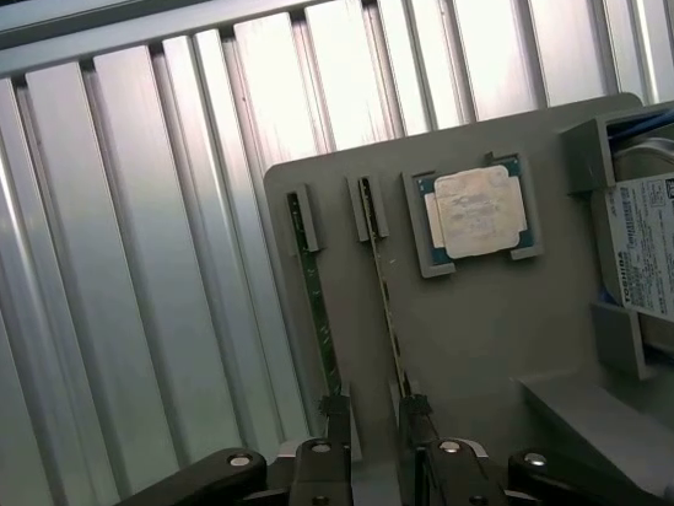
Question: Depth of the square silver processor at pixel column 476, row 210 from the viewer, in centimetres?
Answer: Around 24.6 cm.

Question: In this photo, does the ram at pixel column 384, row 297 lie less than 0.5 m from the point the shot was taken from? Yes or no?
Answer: Yes.

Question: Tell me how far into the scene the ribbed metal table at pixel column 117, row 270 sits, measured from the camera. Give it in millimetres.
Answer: Around 276 mm.

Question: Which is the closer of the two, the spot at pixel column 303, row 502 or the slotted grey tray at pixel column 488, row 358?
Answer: The spot at pixel column 303, row 502.

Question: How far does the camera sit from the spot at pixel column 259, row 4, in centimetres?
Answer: Around 26.8 cm.

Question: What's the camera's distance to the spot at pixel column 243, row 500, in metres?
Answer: Around 0.096 m.

